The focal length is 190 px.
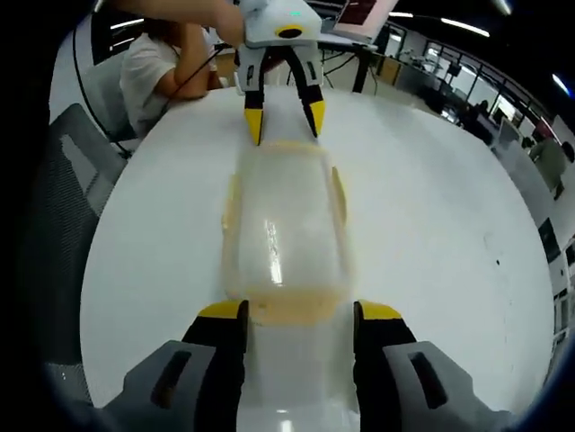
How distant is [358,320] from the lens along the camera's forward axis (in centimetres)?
8.7

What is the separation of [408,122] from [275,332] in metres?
0.498

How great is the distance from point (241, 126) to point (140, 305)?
0.921ft

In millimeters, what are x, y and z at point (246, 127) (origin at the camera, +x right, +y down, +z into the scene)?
(-74, -146, 271)

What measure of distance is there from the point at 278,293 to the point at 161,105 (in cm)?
55.8

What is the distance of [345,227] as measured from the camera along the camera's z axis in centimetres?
18.1

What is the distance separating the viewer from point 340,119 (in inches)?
12.26

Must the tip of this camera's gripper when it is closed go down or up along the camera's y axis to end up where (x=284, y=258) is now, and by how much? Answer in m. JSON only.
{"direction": "up", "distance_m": 0.022}

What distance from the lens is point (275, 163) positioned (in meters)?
0.223

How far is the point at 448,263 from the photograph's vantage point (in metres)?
0.166

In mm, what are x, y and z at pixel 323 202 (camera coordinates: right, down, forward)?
(32, -18, 196)

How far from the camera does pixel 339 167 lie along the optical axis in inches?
9.05

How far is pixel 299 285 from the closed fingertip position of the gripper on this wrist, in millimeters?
20

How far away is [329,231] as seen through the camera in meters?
0.177

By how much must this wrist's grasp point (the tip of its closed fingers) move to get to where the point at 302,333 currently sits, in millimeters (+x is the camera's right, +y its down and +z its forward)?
(-5, 32, 0)

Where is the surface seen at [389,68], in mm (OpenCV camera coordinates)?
(2440, -3827, 3233)

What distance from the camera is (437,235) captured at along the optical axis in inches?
7.34

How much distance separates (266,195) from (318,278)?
0.097 m

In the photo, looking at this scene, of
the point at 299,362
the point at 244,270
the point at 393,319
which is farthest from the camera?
the point at 244,270

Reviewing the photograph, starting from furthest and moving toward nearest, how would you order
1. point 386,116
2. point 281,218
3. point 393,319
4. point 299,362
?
point 386,116 > point 281,218 > point 299,362 > point 393,319

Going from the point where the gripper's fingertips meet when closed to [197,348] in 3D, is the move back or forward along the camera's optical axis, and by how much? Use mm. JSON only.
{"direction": "back", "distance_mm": 71}

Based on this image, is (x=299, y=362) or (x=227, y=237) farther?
(x=227, y=237)

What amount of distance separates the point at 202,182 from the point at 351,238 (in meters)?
0.176

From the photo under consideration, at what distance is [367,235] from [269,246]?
9.6cm

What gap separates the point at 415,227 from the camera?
0.190m

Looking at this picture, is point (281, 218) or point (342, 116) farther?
point (342, 116)

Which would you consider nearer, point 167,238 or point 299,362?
point 299,362
